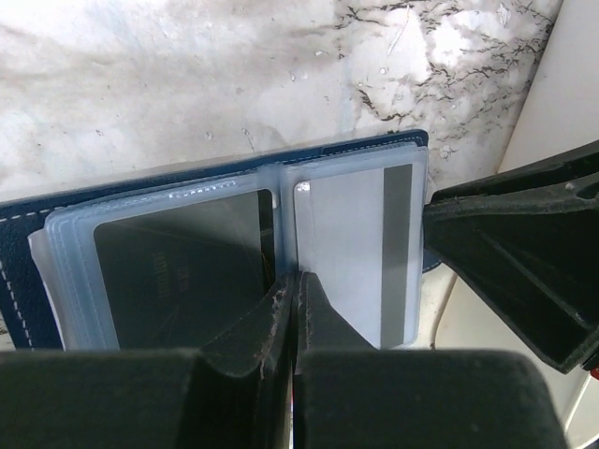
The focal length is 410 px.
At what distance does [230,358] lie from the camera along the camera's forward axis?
72mm

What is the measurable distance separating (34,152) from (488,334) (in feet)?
0.706

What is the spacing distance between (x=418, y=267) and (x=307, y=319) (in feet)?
0.321

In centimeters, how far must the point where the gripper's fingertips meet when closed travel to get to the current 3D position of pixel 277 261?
1.1

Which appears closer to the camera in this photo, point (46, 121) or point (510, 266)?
point (46, 121)

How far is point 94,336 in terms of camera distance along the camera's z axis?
118mm

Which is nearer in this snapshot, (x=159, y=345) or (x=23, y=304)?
(x=23, y=304)

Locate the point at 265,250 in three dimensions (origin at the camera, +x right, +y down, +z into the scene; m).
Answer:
(-0.012, 0.009, 0.144)

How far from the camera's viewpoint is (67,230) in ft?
0.348

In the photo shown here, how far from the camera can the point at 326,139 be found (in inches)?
5.95

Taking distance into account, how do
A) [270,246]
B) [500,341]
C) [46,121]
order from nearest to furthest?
1. [46,121]
2. [270,246]
3. [500,341]

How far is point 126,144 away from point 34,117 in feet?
0.071

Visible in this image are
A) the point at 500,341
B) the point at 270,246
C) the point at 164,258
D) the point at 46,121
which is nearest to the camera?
the point at 46,121

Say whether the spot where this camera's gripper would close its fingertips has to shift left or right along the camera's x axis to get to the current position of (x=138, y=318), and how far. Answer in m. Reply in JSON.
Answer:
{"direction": "left", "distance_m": 0.048}

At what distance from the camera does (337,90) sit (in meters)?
0.147

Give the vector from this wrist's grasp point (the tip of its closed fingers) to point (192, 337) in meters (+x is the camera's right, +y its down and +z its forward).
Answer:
(-0.036, 0.017, -0.014)

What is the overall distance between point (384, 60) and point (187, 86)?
77 mm

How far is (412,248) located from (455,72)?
0.082 meters

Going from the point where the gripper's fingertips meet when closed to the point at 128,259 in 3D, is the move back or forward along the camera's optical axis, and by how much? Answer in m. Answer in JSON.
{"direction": "back", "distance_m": 0.032}

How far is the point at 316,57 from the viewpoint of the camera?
13.8 centimetres

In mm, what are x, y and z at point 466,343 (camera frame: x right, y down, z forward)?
(95, 68, 224)

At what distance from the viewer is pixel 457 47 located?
0.571 ft

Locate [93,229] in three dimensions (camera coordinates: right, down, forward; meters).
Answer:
(-0.055, 0.001, 0.110)

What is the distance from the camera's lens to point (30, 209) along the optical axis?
105 mm

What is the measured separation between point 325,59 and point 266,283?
82 mm

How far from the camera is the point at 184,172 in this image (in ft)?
0.410

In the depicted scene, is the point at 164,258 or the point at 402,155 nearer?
the point at 164,258
